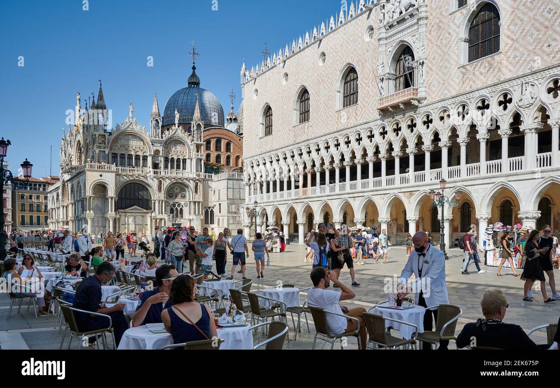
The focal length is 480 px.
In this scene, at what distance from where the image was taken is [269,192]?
133ft

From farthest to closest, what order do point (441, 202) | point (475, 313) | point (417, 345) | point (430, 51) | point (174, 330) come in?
point (430, 51) → point (441, 202) → point (475, 313) → point (417, 345) → point (174, 330)

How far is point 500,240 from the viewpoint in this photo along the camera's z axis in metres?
16.5

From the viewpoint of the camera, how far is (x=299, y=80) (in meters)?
36.2

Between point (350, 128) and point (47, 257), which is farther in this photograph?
point (350, 128)

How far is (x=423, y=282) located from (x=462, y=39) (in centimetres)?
2099

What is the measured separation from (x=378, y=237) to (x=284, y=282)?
10.2 metres

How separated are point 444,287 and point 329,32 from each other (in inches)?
1165

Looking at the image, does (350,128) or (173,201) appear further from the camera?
(173,201)

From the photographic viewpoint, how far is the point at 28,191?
261 feet

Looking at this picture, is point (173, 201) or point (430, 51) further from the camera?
point (173, 201)

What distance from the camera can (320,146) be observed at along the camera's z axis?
111 feet

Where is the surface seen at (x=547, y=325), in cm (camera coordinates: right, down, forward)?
(242, 119, 432)

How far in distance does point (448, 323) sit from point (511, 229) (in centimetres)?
1468

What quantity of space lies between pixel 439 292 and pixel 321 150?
2821cm

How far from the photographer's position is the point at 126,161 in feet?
162

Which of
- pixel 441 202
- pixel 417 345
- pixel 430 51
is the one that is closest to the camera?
pixel 417 345

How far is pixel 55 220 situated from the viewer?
216 feet

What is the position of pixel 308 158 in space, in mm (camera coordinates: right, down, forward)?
(2069, -2606, 35062)

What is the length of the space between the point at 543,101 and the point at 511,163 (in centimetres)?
297

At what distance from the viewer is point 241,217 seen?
46.5m

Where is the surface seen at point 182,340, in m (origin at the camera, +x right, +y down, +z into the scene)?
(-0.84, 1.26, 4.12)

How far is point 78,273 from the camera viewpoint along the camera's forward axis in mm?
9266
